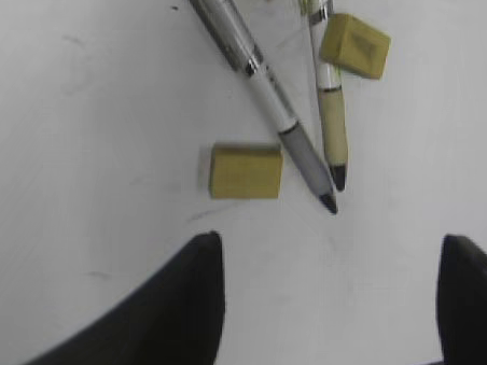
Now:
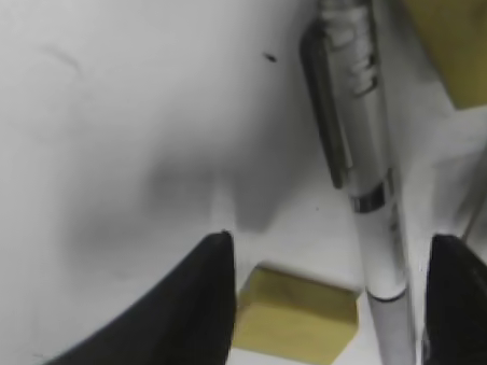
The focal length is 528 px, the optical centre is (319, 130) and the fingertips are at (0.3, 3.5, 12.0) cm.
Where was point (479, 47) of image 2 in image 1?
out of view
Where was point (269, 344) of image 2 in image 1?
[236, 188]
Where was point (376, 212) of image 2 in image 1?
[258, 72]
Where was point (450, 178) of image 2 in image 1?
[292, 49]
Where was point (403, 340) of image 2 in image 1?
[310, 158]
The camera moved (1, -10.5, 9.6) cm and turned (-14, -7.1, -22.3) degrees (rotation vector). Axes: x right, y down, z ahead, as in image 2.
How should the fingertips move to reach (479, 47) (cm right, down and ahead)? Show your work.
In image 1: out of view, so can't triangulate
Depth ≈ 10.1 cm
Right of the camera = (x − centre x) × depth ÷ focal length = (479 − 319) × 10.1 ÷ 528 = 3.1 cm
Down from the camera = (y − centre y) × depth ÷ focal length = (47 − 130) × 10.1 ÷ 528 = -1.6 cm
From the fingertips = (right, down, depth) − fingertips = (3.1, -1.6, 10.1) − (0.3, 3.5, 12.0) = (2.8, -5.1, -1.9) cm
If I closed now, would that point be between the fingertips? no
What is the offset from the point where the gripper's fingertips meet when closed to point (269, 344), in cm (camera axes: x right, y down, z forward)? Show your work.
In image 1: (236, 188)
Lens distortion: small
Without the rotation = (236, 188) rotated by (14, 7.1, 22.3) degrees = (310, 38)
Disparity in y = 38 − 344 = -306 px
Pixels from centre = 38 − 130 = -92 px
Depth = (focal length × move down − pixels from centre × move ahead) ÷ disparity = (528 × (-10.5) − (-92) × 9.6) ÷ (-306) = (-5544 − (-883.2)) ÷ (-306) = -4660.8 ÷ (-306) = 15.2 cm
Right of the camera = (x − centre x) × depth ÷ focal length = (269 − 319) × 15.2 ÷ 528 = -1.4 cm
Down from the camera = (y − centre y) × depth ÷ focal length = (344 − 130) × 15.2 ÷ 528 = 6.2 cm
From the fingertips = (right, down, depth) − fingertips = (-1.4, 6.2, 15.2) − (0.3, 3.5, 12.0) = (-1.7, 2.7, 3.2) cm
If I closed now, would that point be between the fingertips? no
